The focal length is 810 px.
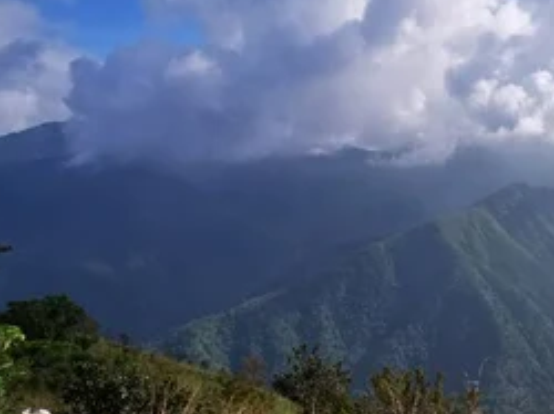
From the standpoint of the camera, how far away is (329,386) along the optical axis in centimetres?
2412

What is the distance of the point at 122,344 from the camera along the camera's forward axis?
34.1 metres

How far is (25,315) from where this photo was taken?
3358cm

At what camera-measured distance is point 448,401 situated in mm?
8959

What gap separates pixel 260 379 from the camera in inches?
948

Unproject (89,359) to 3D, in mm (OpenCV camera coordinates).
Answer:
(-4180, 3549, 19355)

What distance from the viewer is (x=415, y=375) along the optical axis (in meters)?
11.8

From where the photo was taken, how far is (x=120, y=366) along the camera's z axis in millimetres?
21411

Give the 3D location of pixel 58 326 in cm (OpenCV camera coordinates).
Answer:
(-824, 472, 3300)

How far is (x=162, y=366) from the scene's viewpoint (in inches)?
1194

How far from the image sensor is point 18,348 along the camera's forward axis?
295 cm
